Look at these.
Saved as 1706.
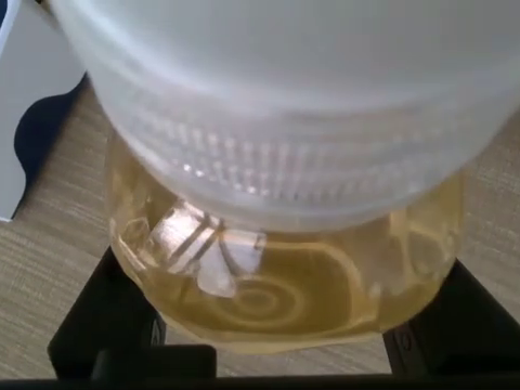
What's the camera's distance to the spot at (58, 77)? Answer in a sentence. The camera sees the spot at (58, 77) at a depth of 16.7 cm.
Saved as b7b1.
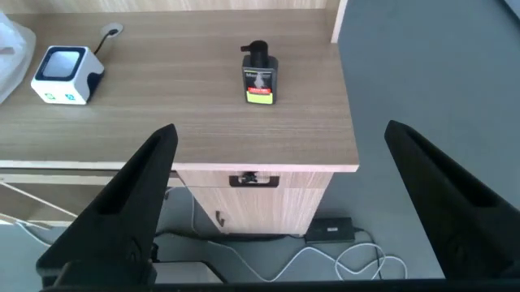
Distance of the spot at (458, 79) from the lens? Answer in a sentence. The distance from the camera to the spot at (458, 79) is 152.0 cm.
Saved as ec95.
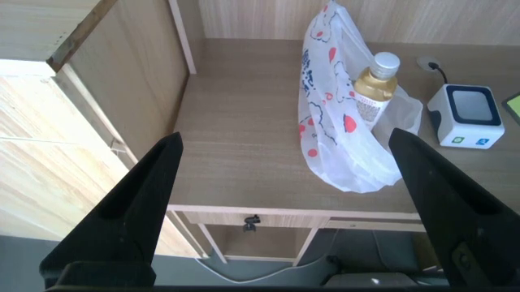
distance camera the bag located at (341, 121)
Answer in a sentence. From where the picture was taken, the bag located at (341, 121) is about 43.0 cm away.
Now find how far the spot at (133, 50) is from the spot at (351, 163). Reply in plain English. Straight-line distance, the spot at (351, 163) to the spot at (133, 50): 39.1 cm.
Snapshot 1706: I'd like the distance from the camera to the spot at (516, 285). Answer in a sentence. The spot at (516, 285) lies at roughly 18.5 cm from the camera.
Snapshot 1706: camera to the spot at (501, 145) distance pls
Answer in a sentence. From the lens, the spot at (501, 145) is about 19.4 cm away.
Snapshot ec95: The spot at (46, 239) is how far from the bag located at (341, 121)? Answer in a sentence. The Euclidean distance from the bag located at (341, 121) to the spot at (46, 239) measures 119.1 cm.
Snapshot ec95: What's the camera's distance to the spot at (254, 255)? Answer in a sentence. The camera's distance to the spot at (254, 255) comes out to 100.0 cm.
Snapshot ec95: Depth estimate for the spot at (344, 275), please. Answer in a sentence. The depth at the spot at (344, 275) is 105.6 cm.
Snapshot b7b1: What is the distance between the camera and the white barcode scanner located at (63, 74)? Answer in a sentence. The range from the camera to the white barcode scanner located at (63, 74) is 53.5 cm.
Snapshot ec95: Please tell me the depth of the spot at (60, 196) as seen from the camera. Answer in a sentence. Along the camera's viewing axis, the spot at (60, 196) is 60.4 cm out.
